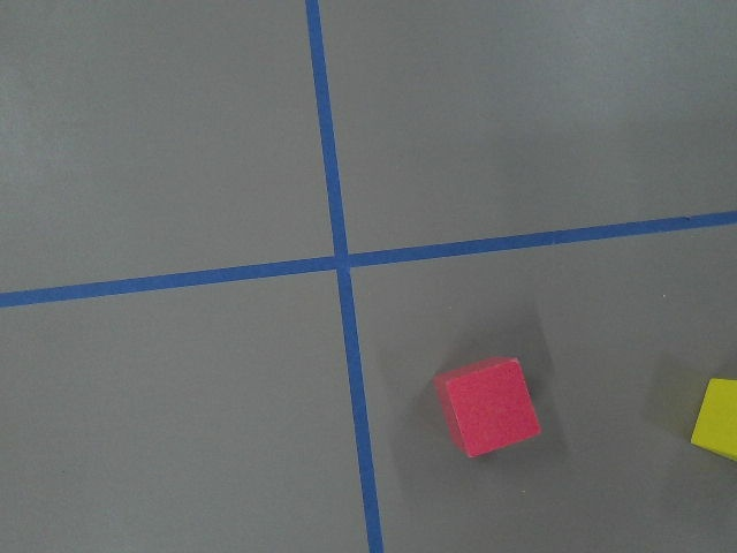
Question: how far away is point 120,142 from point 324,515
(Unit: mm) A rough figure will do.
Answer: 306 millimetres.

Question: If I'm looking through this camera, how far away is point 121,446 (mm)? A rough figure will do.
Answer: 370 millimetres.

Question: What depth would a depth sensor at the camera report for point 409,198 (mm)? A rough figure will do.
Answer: 400 millimetres.

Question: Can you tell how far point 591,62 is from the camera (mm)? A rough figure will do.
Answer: 420 millimetres.

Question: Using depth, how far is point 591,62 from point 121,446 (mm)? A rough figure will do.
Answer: 452 millimetres.

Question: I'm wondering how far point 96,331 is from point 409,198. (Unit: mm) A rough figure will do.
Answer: 244 millimetres.

